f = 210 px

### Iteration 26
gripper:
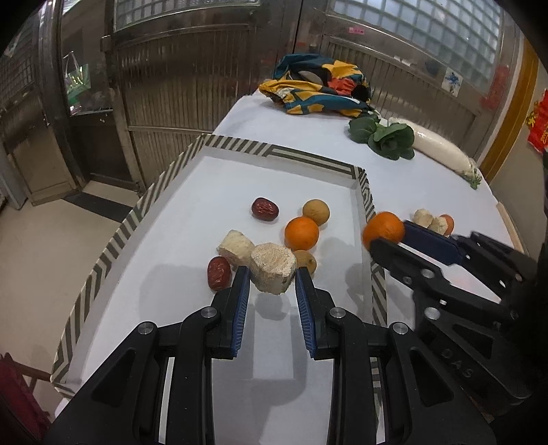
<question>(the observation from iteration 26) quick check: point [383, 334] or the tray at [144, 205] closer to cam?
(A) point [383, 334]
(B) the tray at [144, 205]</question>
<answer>(A)</answer>
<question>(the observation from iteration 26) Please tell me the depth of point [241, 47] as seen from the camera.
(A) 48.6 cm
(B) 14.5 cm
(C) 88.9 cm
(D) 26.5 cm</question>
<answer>(A)</answer>

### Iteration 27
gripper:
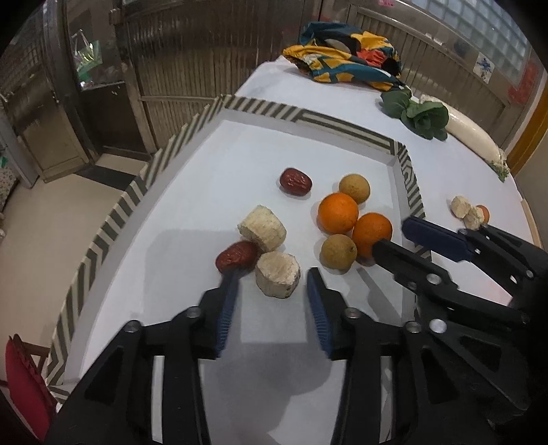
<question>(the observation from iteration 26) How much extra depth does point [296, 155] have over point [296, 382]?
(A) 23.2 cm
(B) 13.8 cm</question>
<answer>(B)</answer>

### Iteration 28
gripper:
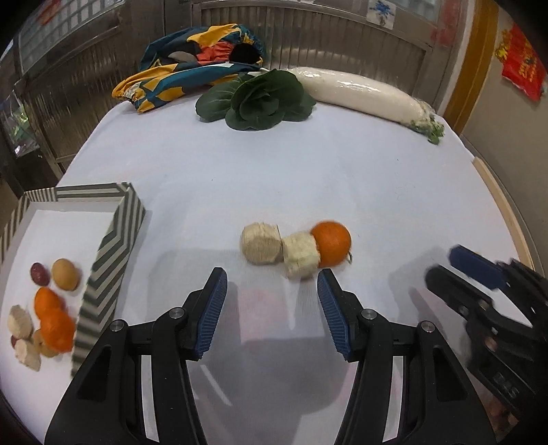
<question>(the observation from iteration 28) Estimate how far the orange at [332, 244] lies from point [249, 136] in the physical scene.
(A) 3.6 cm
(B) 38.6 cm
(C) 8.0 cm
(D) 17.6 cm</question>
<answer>(D)</answer>
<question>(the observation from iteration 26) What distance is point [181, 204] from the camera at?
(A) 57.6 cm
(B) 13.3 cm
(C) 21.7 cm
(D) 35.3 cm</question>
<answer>(C)</answer>
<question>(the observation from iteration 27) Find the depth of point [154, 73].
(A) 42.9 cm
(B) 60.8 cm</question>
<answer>(B)</answer>
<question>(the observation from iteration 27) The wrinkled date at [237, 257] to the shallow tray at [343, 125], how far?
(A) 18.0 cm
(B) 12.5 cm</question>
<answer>(A)</answer>
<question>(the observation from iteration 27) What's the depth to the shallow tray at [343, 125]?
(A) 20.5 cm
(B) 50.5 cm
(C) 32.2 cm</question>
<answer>(A)</answer>
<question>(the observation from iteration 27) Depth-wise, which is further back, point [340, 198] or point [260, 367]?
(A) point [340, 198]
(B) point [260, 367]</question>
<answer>(A)</answer>
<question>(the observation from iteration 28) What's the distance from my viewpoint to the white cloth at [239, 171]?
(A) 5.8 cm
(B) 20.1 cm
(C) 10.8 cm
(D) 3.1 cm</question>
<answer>(B)</answer>
